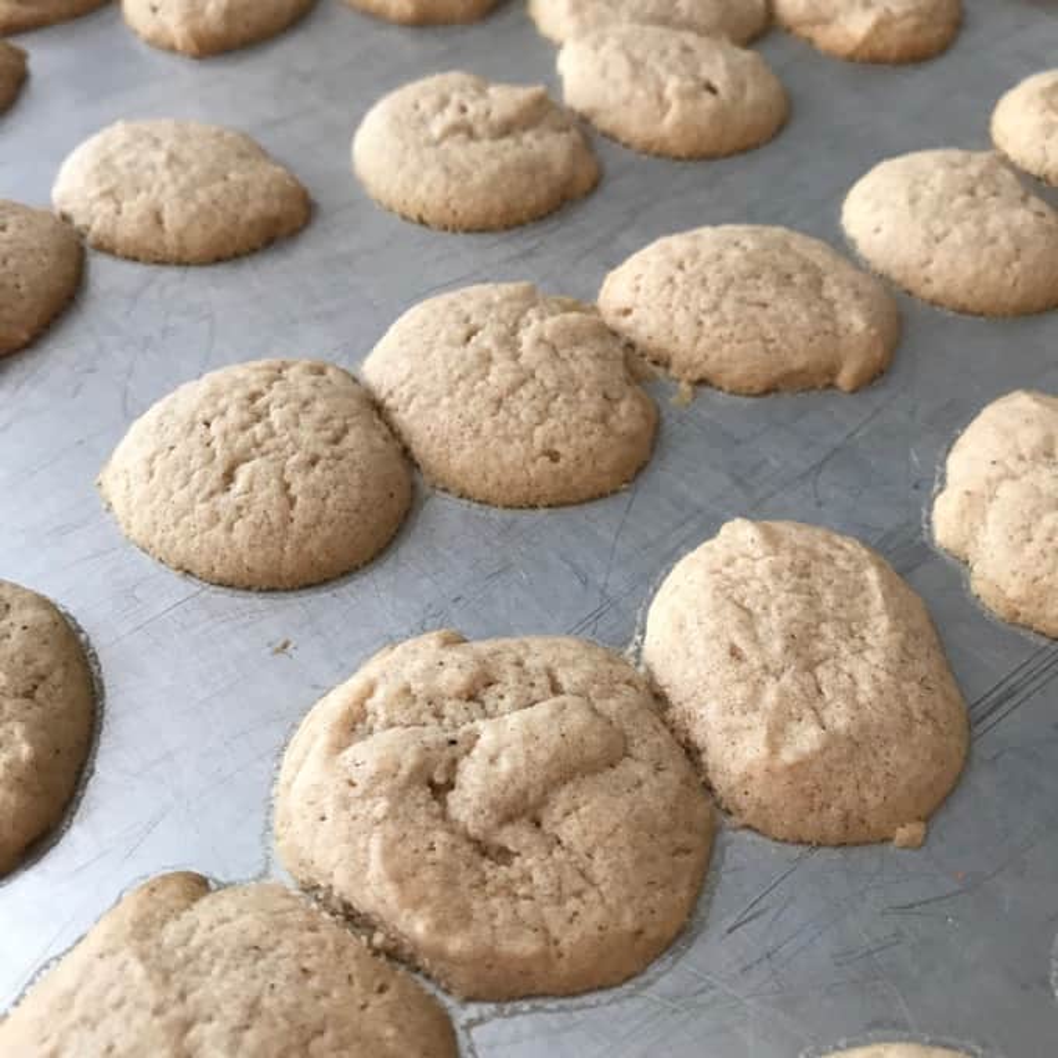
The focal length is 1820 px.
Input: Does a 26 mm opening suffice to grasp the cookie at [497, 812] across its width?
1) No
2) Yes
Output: 1
